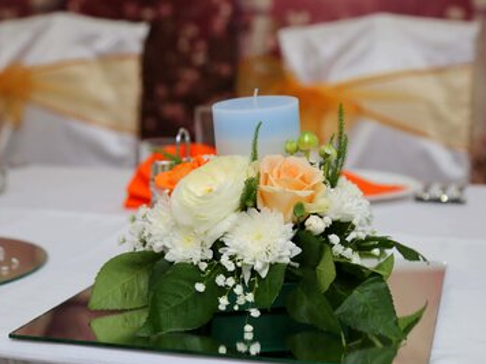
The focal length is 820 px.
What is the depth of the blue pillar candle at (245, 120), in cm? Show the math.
Edge pixels: (213, 126), (300, 126)
True size ≈ 9.6 cm
Apparent size = 300 - 213 = 87 px
Distance = focal length · true size / apparent size = 820 · 9.6 / 87 = 90.5 cm
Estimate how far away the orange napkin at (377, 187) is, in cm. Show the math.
Edge pixels: (343, 172), (403, 189)
True size ≈ 10.6 cm
Apparent size = √((403 - 343)² + (189 - 172)²) = 62 px
Distance = focal length · true size / apparent size = 820 · 10.6 / 62 = 140.2 cm
